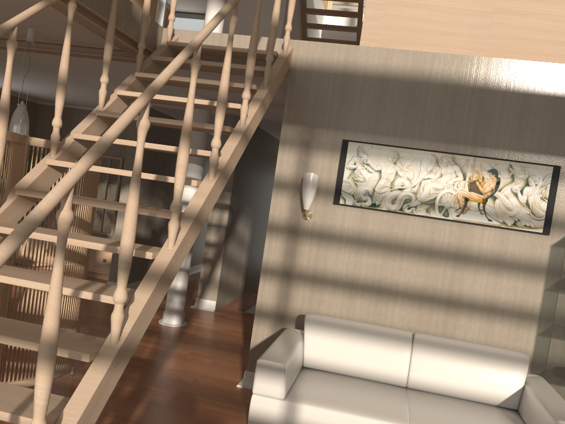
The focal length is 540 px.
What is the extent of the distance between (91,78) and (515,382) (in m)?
4.64

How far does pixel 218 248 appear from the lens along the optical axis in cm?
662

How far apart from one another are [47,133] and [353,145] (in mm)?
5928

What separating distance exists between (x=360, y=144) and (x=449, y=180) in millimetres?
700

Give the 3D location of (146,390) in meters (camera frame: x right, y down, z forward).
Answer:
(-0.97, 1.27, 3.86)

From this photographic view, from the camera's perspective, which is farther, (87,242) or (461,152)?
(461,152)

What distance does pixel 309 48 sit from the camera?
412 centimetres

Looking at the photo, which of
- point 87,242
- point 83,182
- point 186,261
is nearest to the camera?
point 87,242

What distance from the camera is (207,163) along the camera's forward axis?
9.13m

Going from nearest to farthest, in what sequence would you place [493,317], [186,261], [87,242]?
[87,242] < [493,317] < [186,261]

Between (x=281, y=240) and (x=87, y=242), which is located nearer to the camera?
(x=87, y=242)

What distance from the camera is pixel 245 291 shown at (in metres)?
8.00

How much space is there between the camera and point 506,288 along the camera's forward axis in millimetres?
3845

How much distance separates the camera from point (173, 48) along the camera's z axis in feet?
13.8

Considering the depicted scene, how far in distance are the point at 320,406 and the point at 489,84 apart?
2.52 meters

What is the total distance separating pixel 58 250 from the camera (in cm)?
160

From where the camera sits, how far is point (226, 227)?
6608mm

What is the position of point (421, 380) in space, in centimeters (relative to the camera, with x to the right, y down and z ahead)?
(89, 108, 347)

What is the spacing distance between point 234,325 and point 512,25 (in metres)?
4.02

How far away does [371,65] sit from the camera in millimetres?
4032

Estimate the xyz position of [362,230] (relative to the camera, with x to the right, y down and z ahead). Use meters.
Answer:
(0.60, 0.13, 4.04)

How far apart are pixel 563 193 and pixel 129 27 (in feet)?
10.7
